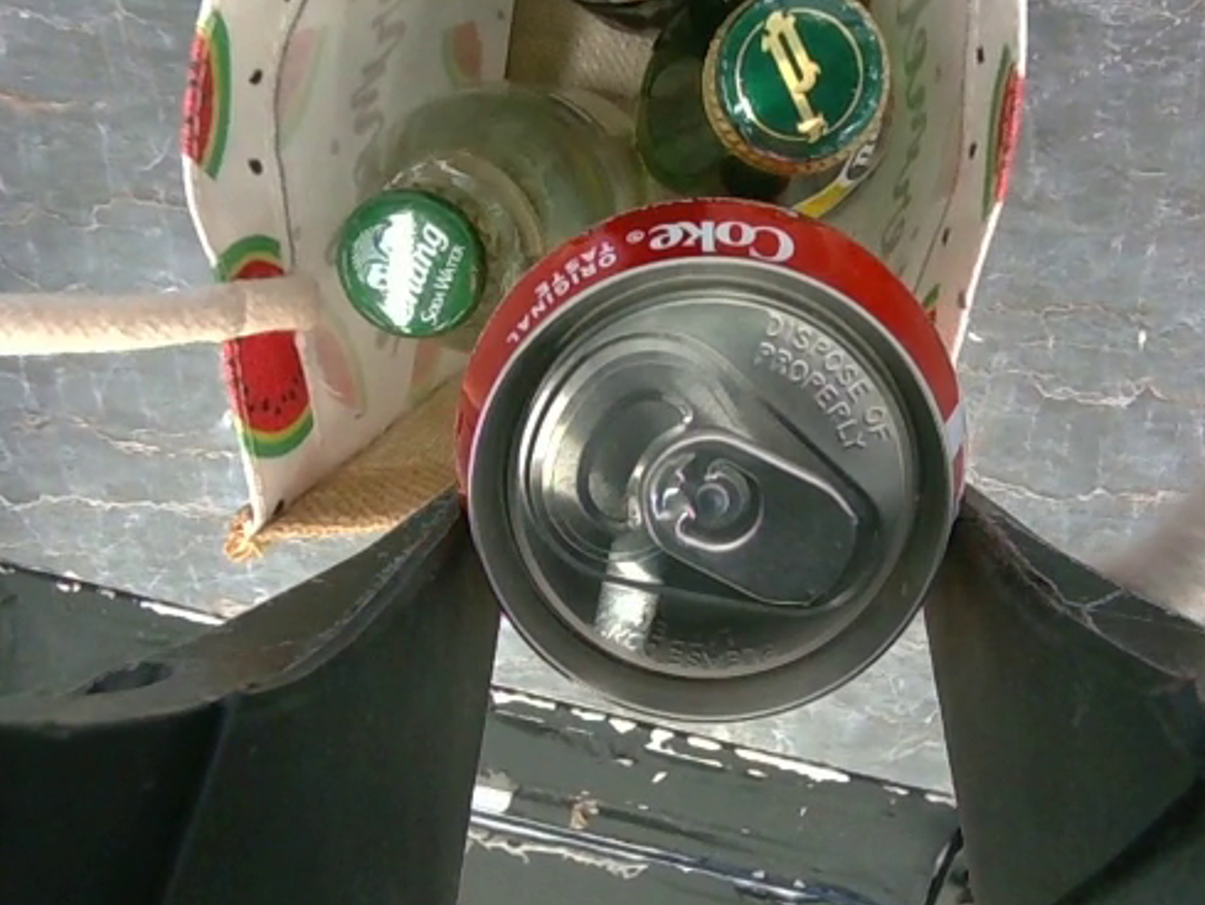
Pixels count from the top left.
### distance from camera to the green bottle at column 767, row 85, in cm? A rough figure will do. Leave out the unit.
14

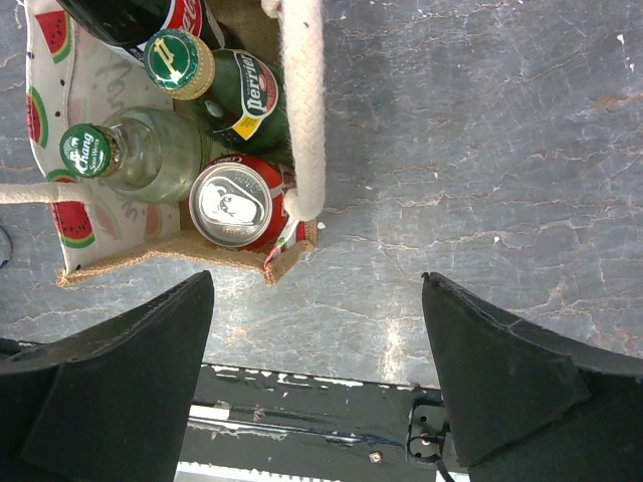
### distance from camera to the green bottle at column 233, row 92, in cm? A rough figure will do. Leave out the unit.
21

